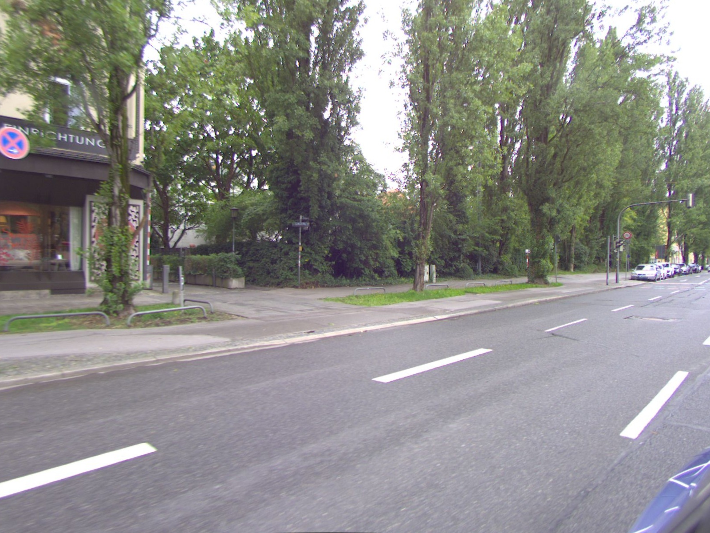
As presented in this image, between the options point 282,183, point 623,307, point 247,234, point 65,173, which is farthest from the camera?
point 247,234

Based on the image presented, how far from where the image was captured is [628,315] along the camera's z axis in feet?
41.7

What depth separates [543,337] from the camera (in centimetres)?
910

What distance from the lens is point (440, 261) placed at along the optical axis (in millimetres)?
29906

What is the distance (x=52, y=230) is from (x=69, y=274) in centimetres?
701

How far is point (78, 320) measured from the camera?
33.0ft

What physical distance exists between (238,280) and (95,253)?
10027mm

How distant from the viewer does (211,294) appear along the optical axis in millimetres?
17379

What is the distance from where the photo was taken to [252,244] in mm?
24523

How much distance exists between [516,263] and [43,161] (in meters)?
38.7

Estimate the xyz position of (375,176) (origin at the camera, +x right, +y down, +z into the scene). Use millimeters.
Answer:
(1191, -5130, 26008)

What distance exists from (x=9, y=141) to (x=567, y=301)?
18037 millimetres

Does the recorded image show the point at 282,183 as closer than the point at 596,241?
Yes

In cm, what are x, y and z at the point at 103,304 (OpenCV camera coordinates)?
(-609, 89, 1034)

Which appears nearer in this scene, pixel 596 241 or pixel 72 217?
pixel 72 217

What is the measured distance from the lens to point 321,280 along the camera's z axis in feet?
72.8

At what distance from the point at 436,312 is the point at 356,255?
37.4ft

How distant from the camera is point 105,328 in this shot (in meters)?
9.17

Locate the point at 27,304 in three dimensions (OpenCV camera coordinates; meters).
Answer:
(-9.82, 1.10, 12.70)

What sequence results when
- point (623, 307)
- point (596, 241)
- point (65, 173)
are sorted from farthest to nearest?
point (596, 241), point (623, 307), point (65, 173)

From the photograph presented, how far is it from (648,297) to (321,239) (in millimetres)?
14659

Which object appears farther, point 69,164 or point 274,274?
point 274,274

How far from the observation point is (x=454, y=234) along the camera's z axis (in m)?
30.2
